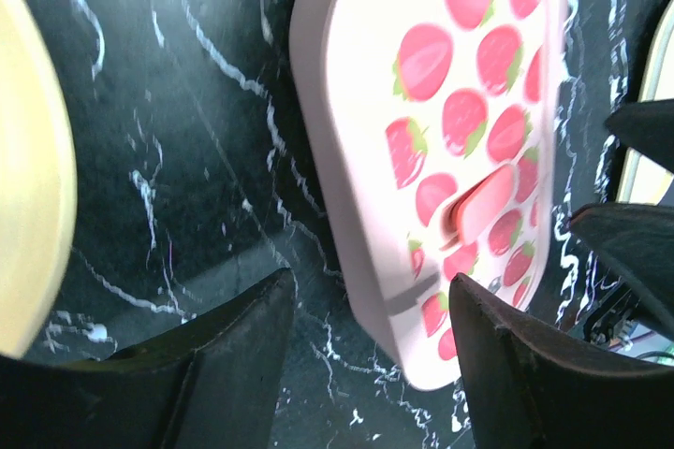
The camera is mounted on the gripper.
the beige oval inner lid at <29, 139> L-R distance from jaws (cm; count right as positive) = -8
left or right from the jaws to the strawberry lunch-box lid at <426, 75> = right
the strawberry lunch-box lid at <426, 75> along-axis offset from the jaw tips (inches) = 1
